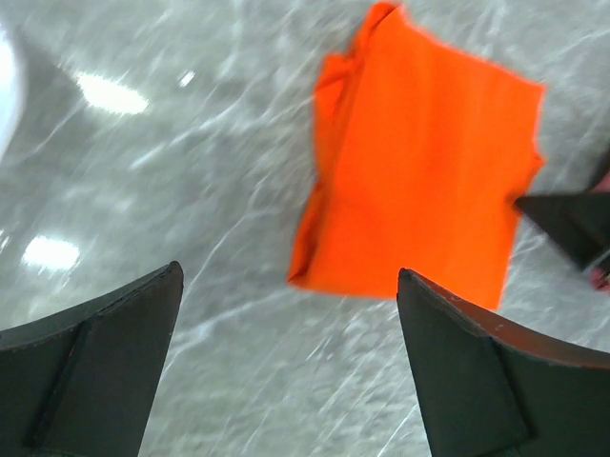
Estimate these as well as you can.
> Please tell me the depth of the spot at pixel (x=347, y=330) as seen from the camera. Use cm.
34 cm, roughly.
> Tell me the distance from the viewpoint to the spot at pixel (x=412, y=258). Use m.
Estimated at 0.32 m.
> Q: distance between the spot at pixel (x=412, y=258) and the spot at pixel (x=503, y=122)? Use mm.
Somewhere around 149 mm.
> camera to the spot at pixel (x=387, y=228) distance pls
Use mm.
The spot at pixel (x=387, y=228) sits about 299 mm away.
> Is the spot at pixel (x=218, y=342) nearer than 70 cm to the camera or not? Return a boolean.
True
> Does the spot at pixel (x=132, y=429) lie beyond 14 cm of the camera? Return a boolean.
False
